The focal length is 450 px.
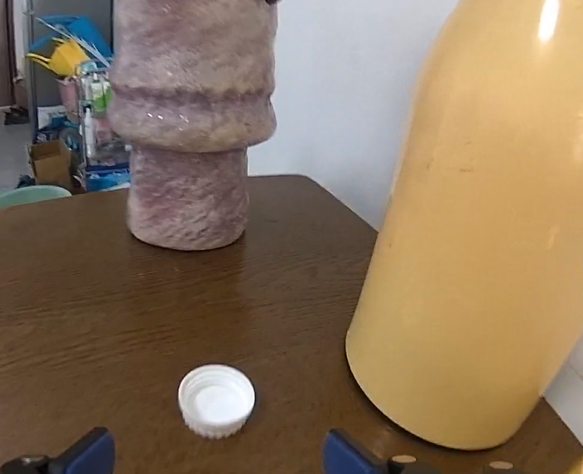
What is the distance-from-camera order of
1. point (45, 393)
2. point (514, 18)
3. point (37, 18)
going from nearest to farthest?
point (514, 18), point (45, 393), point (37, 18)

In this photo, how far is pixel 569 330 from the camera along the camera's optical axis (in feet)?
0.640

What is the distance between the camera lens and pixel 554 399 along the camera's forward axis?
32.7cm

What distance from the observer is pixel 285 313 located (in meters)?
0.320

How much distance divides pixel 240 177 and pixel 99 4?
8.580ft

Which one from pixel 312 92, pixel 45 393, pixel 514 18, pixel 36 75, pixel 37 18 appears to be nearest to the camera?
pixel 514 18

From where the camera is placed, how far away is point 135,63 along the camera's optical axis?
0.287 m

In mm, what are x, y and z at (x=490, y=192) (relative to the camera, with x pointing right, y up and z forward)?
(85, 22, 178)

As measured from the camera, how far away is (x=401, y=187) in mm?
230

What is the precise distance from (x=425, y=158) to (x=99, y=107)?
172.0cm

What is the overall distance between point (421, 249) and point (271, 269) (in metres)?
0.174

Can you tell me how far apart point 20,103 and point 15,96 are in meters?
0.206

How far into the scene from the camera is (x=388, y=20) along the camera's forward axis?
49.1 centimetres

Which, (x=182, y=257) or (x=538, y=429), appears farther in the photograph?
(x=182, y=257)

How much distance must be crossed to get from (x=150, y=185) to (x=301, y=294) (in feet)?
0.485

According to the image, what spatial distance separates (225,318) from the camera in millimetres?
304

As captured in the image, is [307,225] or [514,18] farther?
[307,225]

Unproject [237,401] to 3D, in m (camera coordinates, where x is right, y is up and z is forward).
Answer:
(-0.027, -0.086, 0.223)

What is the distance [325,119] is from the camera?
0.646 metres

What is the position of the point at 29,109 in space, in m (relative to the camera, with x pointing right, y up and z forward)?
(-1.577, 0.886, 2.393)

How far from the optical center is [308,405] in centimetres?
24.7

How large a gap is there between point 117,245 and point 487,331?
300 millimetres
